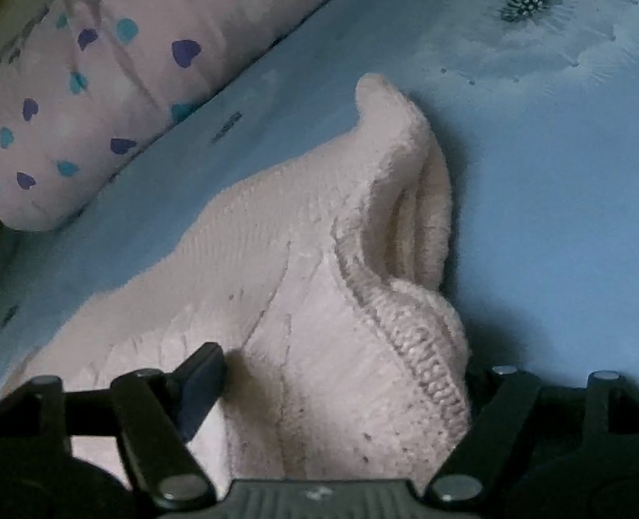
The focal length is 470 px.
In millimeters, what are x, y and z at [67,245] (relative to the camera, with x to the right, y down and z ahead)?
(-436, -21, 727)

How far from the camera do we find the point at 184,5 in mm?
547

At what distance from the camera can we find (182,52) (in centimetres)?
58.8

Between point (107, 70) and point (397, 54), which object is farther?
point (107, 70)

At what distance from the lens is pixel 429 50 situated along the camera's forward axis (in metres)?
0.29

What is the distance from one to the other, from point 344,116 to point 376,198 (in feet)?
0.59

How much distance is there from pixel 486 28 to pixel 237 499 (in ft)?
0.98

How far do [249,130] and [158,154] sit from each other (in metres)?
0.26

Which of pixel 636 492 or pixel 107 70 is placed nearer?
pixel 636 492

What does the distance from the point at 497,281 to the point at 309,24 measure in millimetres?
533

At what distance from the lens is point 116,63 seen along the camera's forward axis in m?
0.60

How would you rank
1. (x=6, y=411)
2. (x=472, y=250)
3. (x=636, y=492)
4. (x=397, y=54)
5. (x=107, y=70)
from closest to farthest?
(x=636, y=492)
(x=6, y=411)
(x=472, y=250)
(x=397, y=54)
(x=107, y=70)

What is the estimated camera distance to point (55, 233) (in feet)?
3.05

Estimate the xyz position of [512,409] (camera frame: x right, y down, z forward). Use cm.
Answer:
(3.6, 2.8, 7.9)

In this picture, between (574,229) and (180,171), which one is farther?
(180,171)

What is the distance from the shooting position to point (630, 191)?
132 mm

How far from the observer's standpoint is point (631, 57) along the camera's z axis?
162 millimetres

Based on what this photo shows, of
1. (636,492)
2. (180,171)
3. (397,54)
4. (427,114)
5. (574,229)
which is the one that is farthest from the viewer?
(180,171)

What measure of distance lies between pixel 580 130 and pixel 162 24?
0.58 metres

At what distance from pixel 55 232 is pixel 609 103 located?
3.498ft

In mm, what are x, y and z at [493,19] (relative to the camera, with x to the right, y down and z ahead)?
(115, -158, 265)

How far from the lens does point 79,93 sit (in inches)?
24.76

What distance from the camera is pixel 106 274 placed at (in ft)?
1.51
